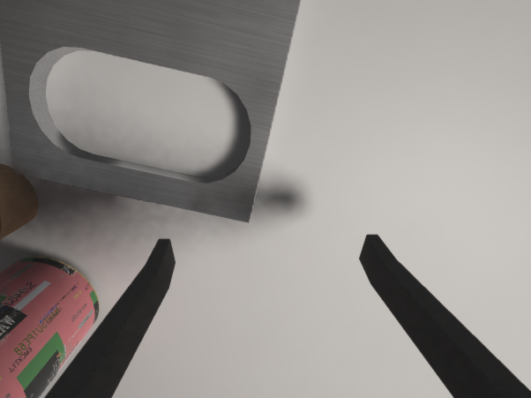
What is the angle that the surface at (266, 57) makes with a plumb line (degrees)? 90
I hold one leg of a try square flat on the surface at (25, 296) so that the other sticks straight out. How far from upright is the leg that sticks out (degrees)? 90
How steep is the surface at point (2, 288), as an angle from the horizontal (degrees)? 90
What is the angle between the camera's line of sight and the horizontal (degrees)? 71
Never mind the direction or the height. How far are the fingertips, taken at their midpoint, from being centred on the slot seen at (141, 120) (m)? 0.084
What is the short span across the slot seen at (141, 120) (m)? 0.052
